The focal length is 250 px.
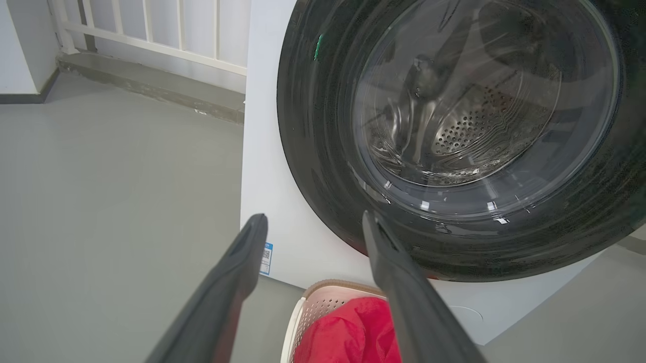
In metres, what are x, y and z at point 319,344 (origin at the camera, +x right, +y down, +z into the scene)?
(-0.002, 0.245, 0.359)

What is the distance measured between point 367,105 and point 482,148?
0.171m

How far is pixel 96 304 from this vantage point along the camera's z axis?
421 millimetres

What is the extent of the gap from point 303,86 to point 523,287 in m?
0.474

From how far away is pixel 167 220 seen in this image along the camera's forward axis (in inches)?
23.81

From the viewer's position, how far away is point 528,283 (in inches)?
15.50

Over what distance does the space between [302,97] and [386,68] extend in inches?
4.23

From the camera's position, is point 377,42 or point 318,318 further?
point 318,318

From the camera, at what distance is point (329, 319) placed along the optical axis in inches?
15.32

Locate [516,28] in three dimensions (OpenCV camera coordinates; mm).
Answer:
(203, -155, 245)

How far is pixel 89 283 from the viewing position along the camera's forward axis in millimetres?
444

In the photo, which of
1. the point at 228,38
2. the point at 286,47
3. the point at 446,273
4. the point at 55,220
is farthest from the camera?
the point at 228,38

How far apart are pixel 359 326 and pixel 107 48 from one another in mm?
1491

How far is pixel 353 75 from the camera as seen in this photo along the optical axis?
290mm

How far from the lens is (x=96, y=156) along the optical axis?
2.320 ft

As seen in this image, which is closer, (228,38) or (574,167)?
(574,167)

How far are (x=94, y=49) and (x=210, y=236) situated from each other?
1180 millimetres

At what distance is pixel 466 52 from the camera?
0.274 m

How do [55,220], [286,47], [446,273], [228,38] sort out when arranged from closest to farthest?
[286,47] → [446,273] → [55,220] → [228,38]

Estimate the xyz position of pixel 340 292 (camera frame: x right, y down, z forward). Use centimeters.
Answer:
(3.4, 19.8, 42.2)

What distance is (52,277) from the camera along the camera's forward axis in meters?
0.434

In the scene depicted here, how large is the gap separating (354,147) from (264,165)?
0.137m

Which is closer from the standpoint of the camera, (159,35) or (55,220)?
(55,220)
